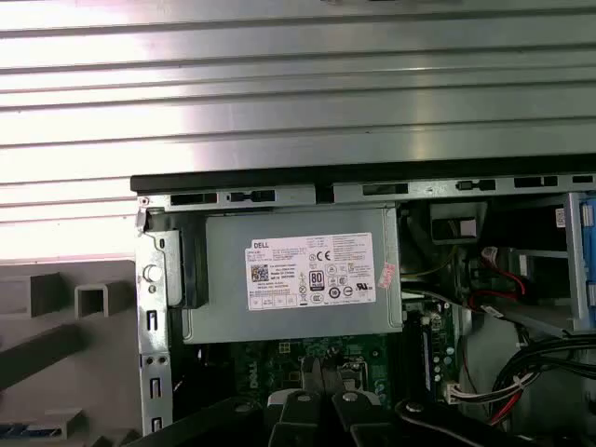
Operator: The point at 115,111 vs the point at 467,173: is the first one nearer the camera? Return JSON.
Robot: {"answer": false}
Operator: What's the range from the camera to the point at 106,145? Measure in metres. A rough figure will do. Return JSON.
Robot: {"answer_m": 0.38}
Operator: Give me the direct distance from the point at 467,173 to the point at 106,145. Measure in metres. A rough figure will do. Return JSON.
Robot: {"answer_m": 0.35}
